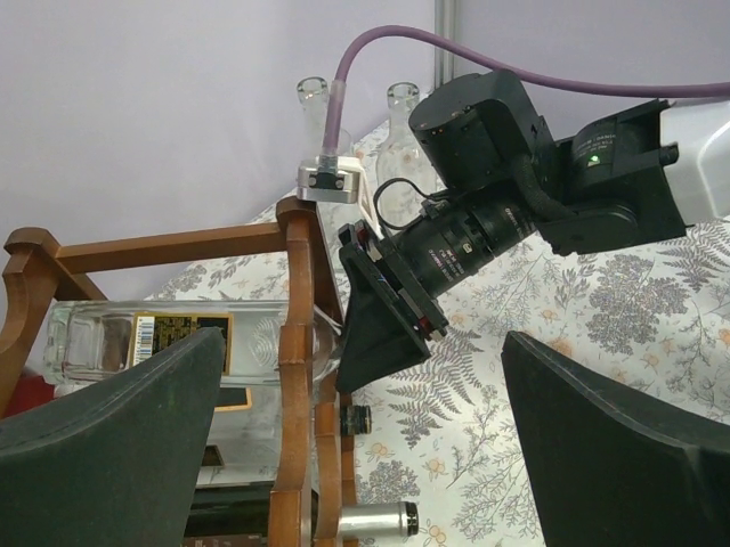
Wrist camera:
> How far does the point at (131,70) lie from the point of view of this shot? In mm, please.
522 millimetres
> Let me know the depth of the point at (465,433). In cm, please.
50 centimetres
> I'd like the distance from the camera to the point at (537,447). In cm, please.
12 centimetres
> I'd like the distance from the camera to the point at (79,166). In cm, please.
53 centimetres
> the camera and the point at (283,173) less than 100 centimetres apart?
Yes
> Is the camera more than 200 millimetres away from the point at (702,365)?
Yes
